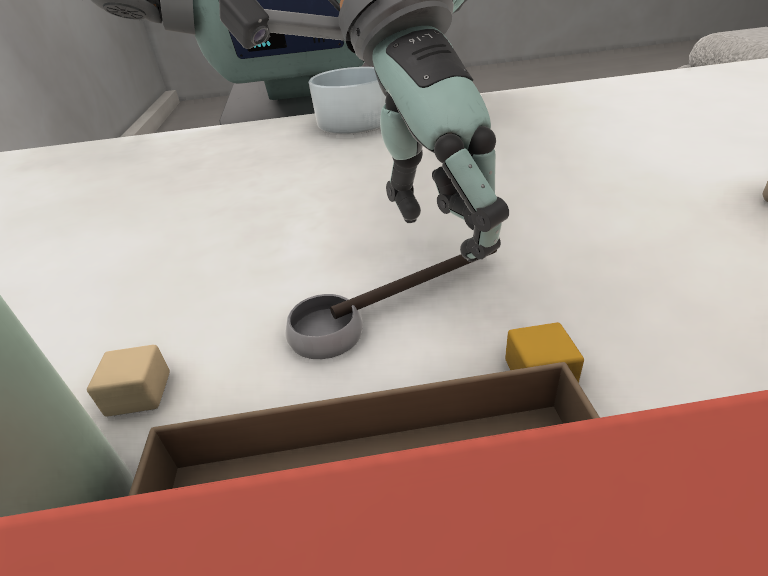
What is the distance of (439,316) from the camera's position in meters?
0.28

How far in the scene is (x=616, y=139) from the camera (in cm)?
48.4

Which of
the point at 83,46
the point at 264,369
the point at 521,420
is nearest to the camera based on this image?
the point at 521,420

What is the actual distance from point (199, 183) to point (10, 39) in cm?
226.7

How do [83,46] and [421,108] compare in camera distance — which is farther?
[83,46]

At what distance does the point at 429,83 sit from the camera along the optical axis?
9.09 inches

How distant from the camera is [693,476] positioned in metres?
0.03

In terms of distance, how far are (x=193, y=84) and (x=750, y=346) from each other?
14.186ft

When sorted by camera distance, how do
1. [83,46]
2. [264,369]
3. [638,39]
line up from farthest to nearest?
1. [638,39]
2. [83,46]
3. [264,369]

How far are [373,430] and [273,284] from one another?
0.15 meters

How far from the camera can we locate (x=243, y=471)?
8.07 inches

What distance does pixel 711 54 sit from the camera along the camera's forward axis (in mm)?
1523

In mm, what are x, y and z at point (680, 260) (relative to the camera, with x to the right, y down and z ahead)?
(195, -18, 308)

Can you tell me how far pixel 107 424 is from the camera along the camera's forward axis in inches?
9.30

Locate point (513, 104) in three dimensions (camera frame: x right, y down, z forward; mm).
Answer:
(169, -239, 609)

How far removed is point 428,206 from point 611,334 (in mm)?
191

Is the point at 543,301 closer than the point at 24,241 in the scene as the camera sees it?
Yes

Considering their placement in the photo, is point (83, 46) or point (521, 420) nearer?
point (521, 420)

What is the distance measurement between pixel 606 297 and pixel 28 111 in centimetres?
255.5

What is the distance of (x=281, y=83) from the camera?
3.056 ft

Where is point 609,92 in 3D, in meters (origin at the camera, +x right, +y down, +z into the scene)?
(0.298, -0.258, 0.617)

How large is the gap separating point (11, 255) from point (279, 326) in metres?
0.27

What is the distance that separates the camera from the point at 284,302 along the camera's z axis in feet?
1.00
